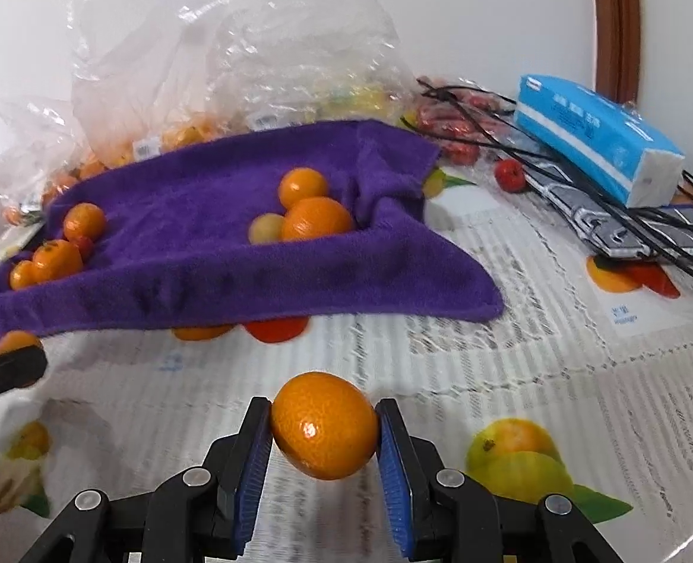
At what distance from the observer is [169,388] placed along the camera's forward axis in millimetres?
160

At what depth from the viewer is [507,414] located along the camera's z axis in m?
0.134

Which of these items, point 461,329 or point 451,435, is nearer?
point 451,435

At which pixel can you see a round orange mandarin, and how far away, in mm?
[324, 426], 95 mm

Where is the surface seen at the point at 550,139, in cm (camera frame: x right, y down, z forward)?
(18.8, -13.4, 28.3)

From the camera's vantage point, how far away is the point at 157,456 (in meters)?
0.131

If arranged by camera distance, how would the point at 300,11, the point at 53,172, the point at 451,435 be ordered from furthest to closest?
the point at 53,172, the point at 300,11, the point at 451,435

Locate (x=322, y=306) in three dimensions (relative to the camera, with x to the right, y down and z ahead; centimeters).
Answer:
(-1.2, 1.2, 18.2)

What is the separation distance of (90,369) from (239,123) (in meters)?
0.291

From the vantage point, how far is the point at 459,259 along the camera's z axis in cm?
17.4

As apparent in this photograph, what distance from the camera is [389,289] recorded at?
0.580 ft

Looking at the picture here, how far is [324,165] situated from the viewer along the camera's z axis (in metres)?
0.316

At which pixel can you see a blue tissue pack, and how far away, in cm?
[599,141], 22.5 cm

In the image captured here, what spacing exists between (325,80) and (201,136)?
17.0 cm

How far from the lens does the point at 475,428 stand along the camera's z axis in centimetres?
13.2

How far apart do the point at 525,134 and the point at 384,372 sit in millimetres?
280

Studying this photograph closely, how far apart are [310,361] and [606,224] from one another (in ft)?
0.676

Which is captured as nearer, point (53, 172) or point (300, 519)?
point (300, 519)

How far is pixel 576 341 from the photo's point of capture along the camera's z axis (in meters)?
0.154
